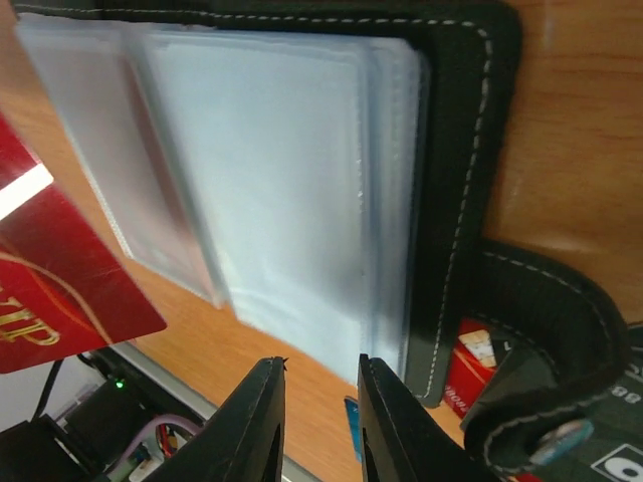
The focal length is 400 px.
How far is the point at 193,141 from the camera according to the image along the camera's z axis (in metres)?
0.101

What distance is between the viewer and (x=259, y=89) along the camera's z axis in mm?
79

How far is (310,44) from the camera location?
0.067 m

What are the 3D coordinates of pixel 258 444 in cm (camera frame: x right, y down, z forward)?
(-1.0, 3.5, 6.7)

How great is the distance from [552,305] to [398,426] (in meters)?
0.038

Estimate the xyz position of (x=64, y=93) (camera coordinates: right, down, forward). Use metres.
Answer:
(-0.084, -0.048, 0.129)

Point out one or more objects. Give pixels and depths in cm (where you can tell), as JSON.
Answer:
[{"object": "sleeves", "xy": [281, 171], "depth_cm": 8.9}, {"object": "held card", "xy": [50, 291]}]

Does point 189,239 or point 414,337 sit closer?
point 414,337

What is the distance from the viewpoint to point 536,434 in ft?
0.253

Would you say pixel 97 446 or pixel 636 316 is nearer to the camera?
pixel 636 316

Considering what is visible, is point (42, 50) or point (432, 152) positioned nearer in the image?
point (432, 152)

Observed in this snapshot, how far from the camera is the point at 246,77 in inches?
3.11

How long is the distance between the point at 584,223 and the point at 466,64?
0.033m

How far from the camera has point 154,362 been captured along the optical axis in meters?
0.342

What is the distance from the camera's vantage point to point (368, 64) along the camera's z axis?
0.208 feet

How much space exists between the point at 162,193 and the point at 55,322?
0.162ft

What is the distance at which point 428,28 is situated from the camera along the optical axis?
59 mm

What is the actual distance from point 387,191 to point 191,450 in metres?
0.054
